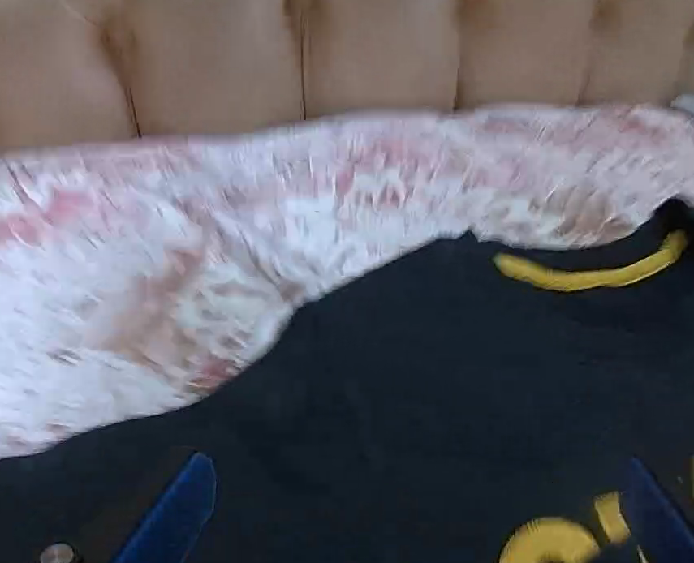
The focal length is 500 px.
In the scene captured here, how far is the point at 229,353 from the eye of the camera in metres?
0.210

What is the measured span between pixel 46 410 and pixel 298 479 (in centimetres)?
12.0

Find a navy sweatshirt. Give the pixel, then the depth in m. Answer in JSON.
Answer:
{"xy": [394, 423], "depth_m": 0.174}

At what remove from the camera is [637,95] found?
0.436 m

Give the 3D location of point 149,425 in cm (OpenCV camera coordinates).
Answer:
(-7.6, 5.2, 17.2)

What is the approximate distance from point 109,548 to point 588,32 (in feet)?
1.580

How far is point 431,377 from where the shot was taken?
0.615ft

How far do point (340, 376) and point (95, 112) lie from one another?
0.294 meters

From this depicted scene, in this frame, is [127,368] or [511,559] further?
[127,368]

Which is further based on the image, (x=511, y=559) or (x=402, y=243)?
(x=402, y=243)

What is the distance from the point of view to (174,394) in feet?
0.648

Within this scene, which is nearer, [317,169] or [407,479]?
[407,479]

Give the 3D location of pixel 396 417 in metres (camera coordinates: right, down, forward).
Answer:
(0.018, 0.049, 0.176)

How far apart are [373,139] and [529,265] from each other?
146 millimetres

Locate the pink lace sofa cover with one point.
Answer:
(84, 264)

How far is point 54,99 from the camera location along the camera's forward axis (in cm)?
31.5

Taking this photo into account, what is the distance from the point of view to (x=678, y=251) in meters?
0.216

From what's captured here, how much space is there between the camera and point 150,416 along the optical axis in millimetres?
176

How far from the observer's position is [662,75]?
0.420 metres
